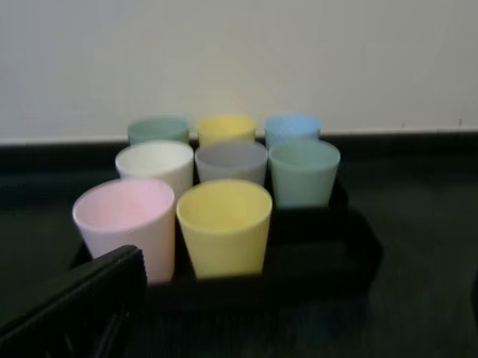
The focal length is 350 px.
- Determine the physical width of the yellow cup at pixel (226, 207).
Options: 16 millimeters | 65 millimeters | 131 millimeters | 32 millimeters
- 65 millimeters
- What depth does the camera see the yellow cup at pixel (226, 207) at?
Options: 67 millimeters | 112 millimeters | 188 millimeters | 315 millimeters
- 315 millimeters
- Which lies at the greater depth: the tray at pixel (325, 250) or the pink cup at pixel (124, 210)?
Options: the pink cup | the tray
- the tray
